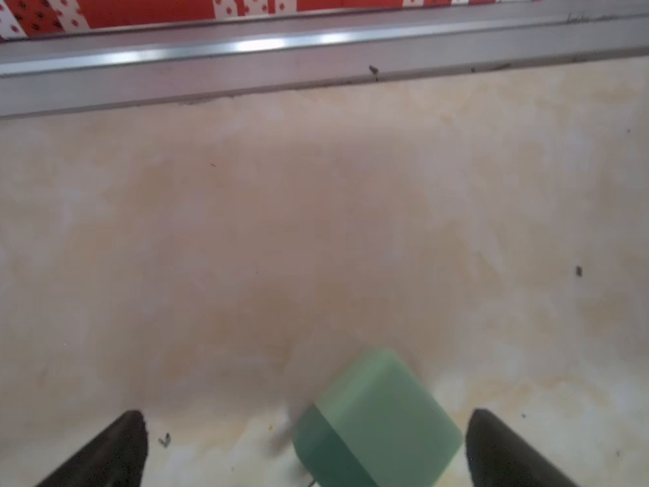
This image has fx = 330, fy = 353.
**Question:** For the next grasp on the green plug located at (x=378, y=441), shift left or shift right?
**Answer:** right

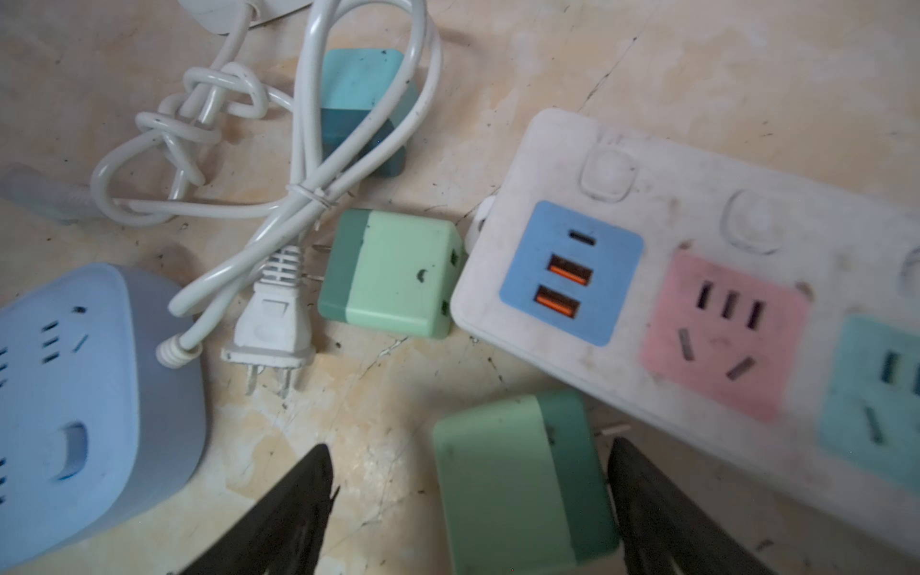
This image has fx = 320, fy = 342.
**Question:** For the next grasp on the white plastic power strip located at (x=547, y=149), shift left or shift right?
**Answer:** right

